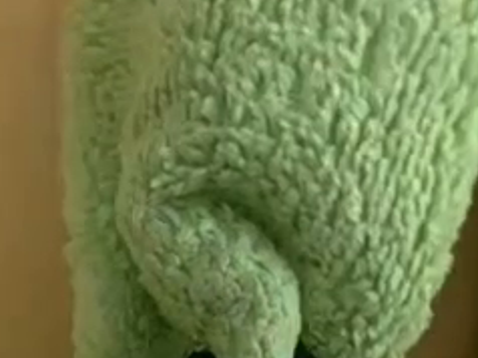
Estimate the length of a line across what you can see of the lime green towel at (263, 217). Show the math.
True size ≈ 6.4 cm
Opposite edges: (65, 150), (445, 280)
Size in the image = sqrt((445 - 65)^2 + (280 - 150)^2) = 402 px
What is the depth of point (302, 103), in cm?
9.1
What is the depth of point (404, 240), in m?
0.096
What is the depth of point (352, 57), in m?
0.091
